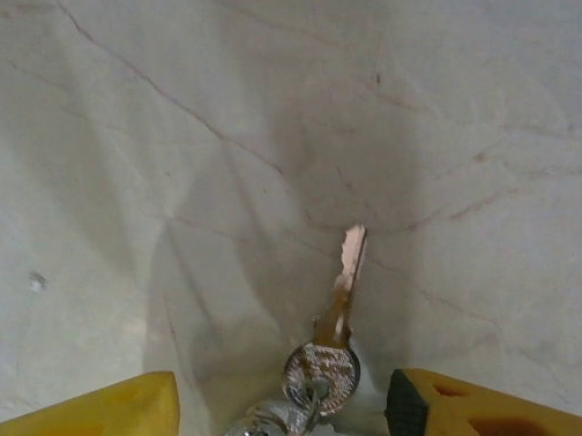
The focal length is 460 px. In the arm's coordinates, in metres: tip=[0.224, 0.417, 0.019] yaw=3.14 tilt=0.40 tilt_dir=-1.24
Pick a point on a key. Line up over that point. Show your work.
Key: at (327, 359)
Spot straight below the gripper: (286, 390)
Error right in the image: about 0.008 m
Error up in the image: about 0.007 m
Image right, in the arm's axes = (cos(yaw), sin(yaw)) = (cos(3.14), sin(3.14)) = (-1.000, 0.002)
Image up, in the arm's axes = (-sin(yaw), cos(yaw)) = (-0.002, -1.000)
Move = error right * image right + error up * image up = 0.008 * (-1.000, 0.002) + 0.007 * (-0.002, -1.000) = (-0.008, -0.007) m
New position = tip + move = (0.224, 0.417) + (-0.008, -0.007) = (0.216, 0.410) m
Distance to move = sqrt((-0.008)^2 + (-0.007)^2) = 0.011 m
Lined up before the move (within 0.02 m)? 0.011 < 0.02, so yes
